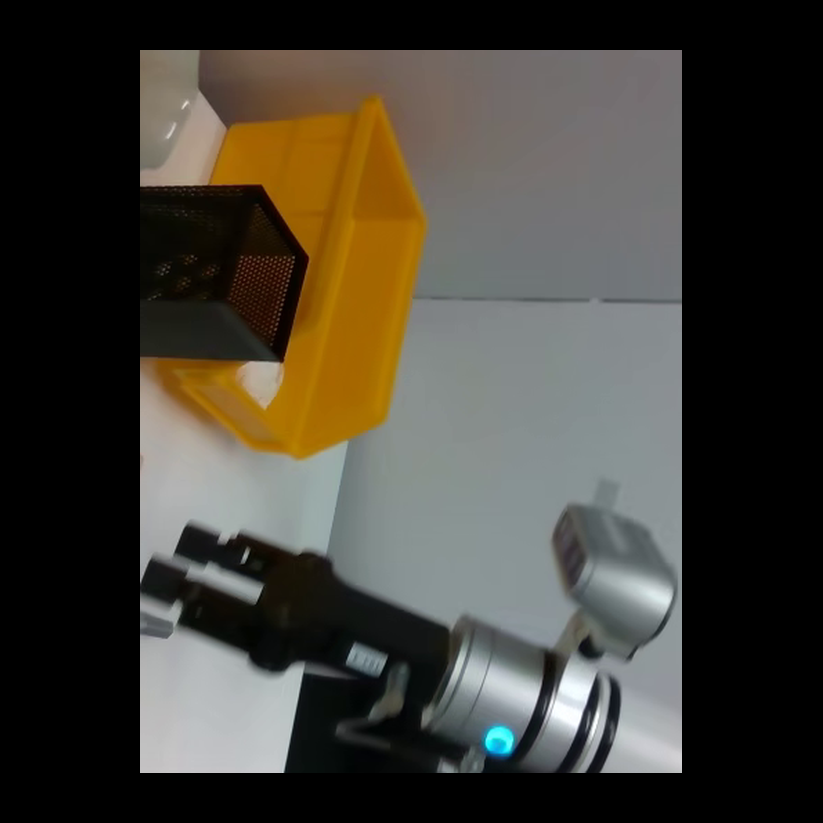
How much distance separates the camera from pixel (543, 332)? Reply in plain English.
The camera is separated from pixel (543, 332) by 0.880 meters.

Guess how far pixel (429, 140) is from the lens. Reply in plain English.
The camera's distance to pixel (429, 140) comes out to 0.647 meters.

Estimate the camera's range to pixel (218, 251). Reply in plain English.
From the viewpoint of this photo, pixel (218, 251) is 0.427 meters away.

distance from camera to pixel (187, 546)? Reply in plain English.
The picture puts pixel (187, 546) at a depth of 0.474 meters.

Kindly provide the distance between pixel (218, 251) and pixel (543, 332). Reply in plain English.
The vector from pixel (218, 251) to pixel (543, 332) has a length of 0.511 meters.

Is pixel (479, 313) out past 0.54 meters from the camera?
yes

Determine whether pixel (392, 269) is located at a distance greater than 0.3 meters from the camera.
yes

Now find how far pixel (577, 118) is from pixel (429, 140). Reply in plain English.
distance from pixel (429, 140) to pixel (577, 118) is roughly 0.117 meters

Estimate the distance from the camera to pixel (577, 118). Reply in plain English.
The camera sees pixel (577, 118) at a depth of 0.595 meters.

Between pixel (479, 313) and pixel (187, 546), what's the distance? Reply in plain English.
Between pixel (479, 313) and pixel (187, 546), the distance is 0.508 meters.

